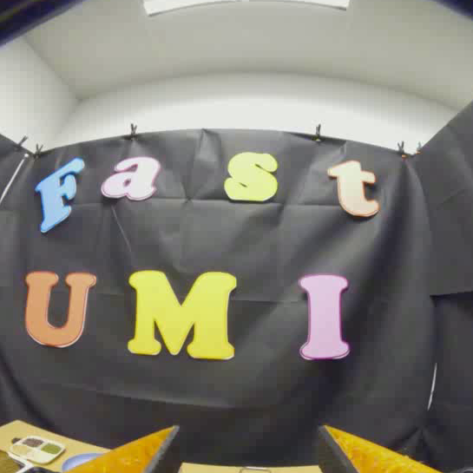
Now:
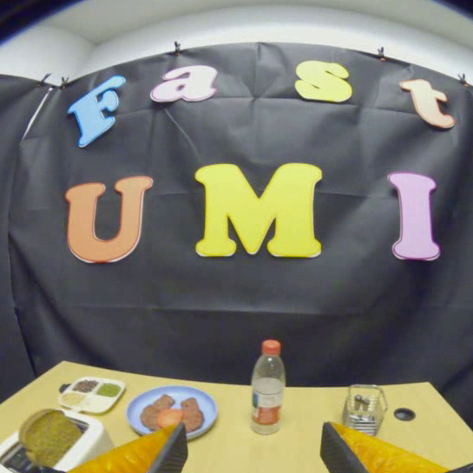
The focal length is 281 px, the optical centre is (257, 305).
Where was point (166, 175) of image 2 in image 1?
[107, 275]
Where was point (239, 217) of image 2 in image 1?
[163, 321]
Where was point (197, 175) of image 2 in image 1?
[130, 280]
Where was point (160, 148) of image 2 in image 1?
[105, 247]
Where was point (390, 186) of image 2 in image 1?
[301, 290]
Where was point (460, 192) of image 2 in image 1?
[378, 283]
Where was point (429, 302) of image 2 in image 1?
[343, 394]
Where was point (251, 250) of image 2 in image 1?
[173, 351]
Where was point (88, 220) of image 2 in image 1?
[42, 307]
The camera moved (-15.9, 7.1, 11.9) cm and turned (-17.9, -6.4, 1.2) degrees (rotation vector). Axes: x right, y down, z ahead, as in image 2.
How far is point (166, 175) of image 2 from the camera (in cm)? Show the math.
In image 1: (107, 275)
Lens distortion: too large to triangulate
Estimated depth ≈ 73.0 cm
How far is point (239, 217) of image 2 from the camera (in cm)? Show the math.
In image 1: (163, 321)
Lens distortion: too large to triangulate
Estimated depth ≈ 76.3 cm
